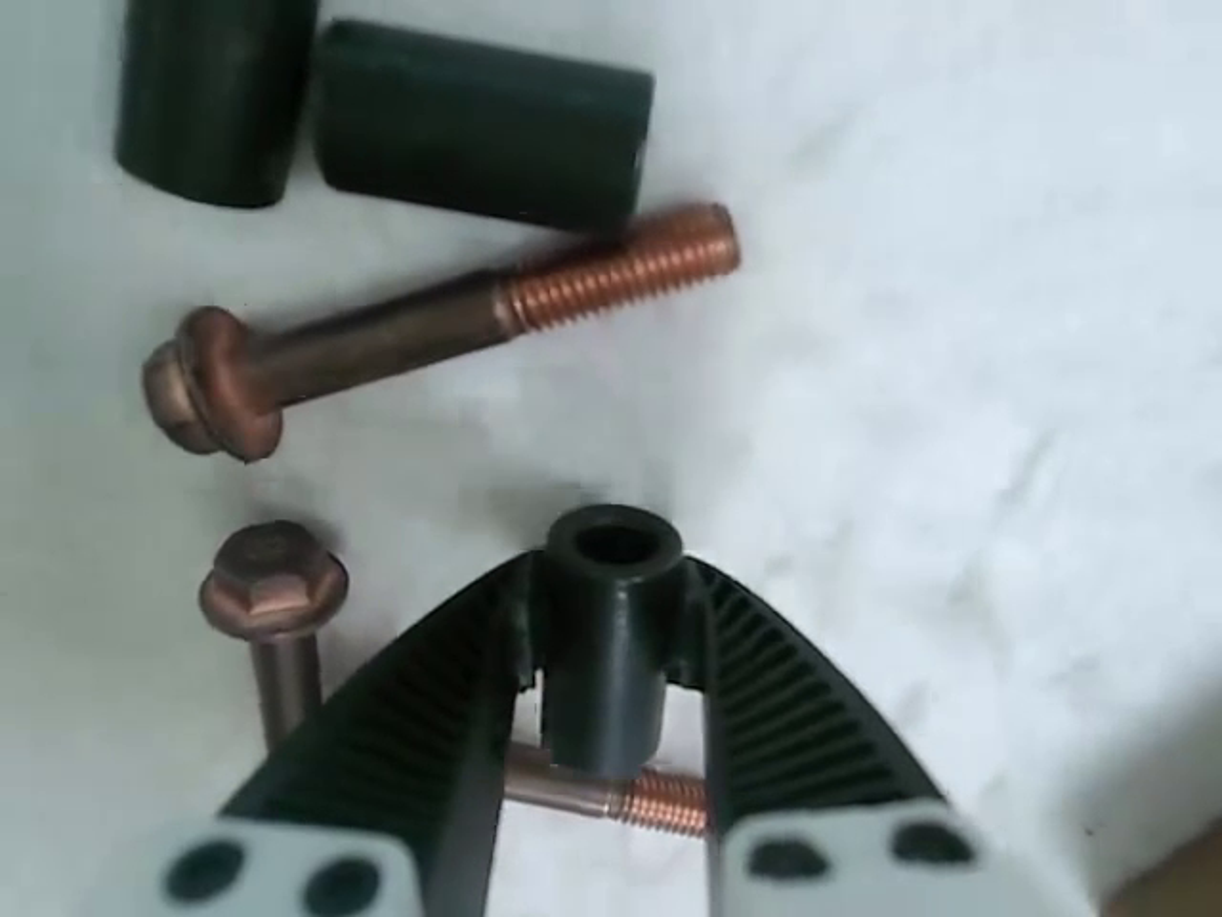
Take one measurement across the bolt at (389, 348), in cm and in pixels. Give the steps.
Actual span ≈ 7.8 cm
Opposite edges: (148, 401), (723, 276)
Span in pixels = √((723 − 148)² + (401 − 276)²) = 588 px
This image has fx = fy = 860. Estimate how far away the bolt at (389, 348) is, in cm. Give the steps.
Depth = focal length × actual span ÷ span in pixels = 860 × 7.8 ÷ 588 = 11.4 cm
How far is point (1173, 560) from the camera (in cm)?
13.0
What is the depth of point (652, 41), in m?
0.099
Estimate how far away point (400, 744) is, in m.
0.093
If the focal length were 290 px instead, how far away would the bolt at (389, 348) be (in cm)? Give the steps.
Depth = focal length × actual span ÷ span in pixels = 290 × 7.8 ÷ 588 = 3.8 cm
